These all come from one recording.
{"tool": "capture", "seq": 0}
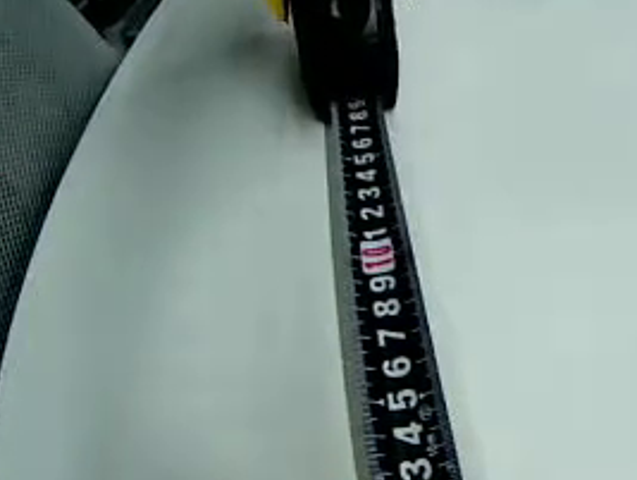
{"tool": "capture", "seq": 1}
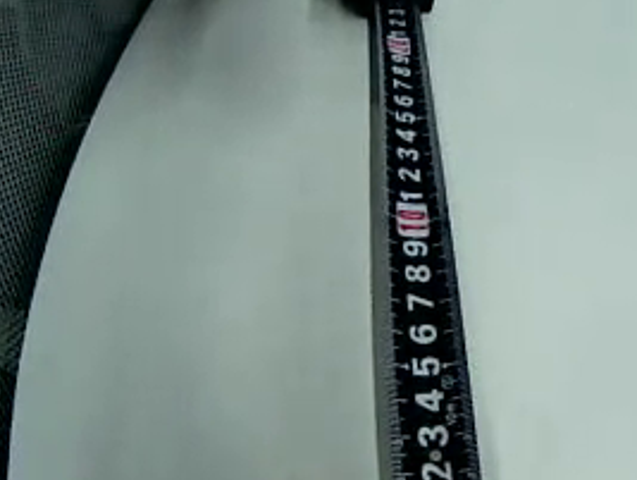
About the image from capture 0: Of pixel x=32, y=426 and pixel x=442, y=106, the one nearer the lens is pixel x=32, y=426.
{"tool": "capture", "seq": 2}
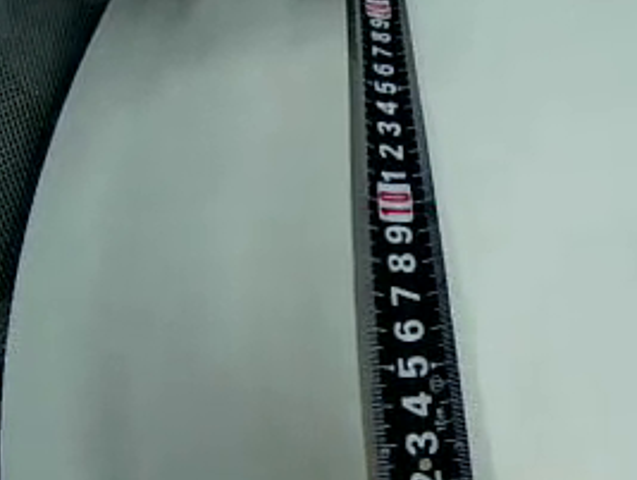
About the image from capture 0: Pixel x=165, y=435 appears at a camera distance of 0.151 meters.
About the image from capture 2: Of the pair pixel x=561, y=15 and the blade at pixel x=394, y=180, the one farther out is pixel x=561, y=15.
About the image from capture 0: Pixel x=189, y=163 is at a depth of 0.237 meters.
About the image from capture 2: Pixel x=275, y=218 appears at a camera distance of 0.171 meters.
